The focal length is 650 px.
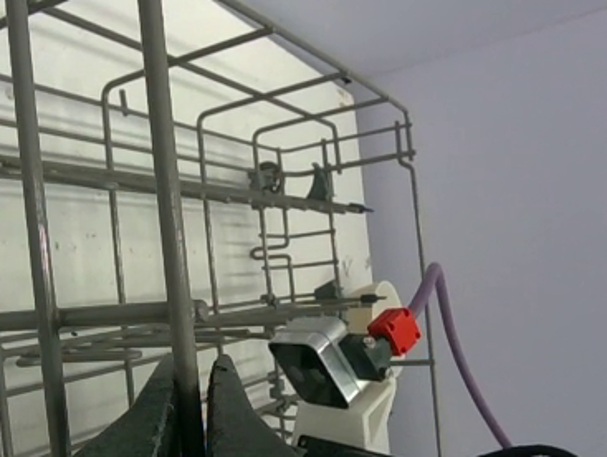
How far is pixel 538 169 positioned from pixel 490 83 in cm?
13.5

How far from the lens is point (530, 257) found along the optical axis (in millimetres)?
892

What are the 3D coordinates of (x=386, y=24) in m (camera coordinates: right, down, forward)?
(0.090, -0.227, 0.759)

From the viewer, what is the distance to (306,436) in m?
0.332

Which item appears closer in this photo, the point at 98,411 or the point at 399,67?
the point at 98,411

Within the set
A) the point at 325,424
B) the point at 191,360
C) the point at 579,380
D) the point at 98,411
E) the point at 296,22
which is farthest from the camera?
the point at 579,380

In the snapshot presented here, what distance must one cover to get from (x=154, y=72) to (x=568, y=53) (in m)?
0.865

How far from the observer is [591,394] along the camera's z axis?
0.852 meters

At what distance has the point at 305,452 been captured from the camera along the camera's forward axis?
324 millimetres

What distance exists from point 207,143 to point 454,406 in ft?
1.893

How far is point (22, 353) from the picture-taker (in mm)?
344

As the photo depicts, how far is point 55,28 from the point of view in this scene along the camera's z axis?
0.413 meters

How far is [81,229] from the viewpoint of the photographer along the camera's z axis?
0.402 metres

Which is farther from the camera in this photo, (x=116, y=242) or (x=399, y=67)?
(x=399, y=67)

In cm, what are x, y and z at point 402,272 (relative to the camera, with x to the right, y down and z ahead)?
(13.8, 6.4, 93.5)

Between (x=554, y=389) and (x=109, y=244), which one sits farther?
(x=554, y=389)

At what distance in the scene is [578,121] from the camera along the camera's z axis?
876 millimetres

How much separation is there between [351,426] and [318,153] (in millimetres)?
463

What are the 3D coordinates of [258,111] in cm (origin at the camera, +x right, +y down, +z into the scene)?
(-4.4, -11.1, 63.0)

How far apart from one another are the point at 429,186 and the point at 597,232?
22.5 cm

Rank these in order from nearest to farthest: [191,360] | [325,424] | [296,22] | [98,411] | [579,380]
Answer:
1. [191,360]
2. [325,424]
3. [98,411]
4. [296,22]
5. [579,380]

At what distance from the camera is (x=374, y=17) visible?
73.3 centimetres

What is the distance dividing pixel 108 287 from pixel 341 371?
178 mm
